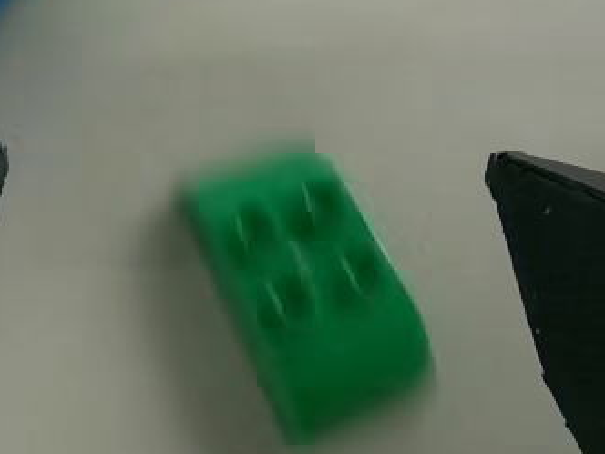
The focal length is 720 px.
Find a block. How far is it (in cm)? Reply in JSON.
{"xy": [308, 288], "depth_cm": 14.1}
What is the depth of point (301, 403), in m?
0.133
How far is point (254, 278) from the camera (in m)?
0.143
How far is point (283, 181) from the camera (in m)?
0.157
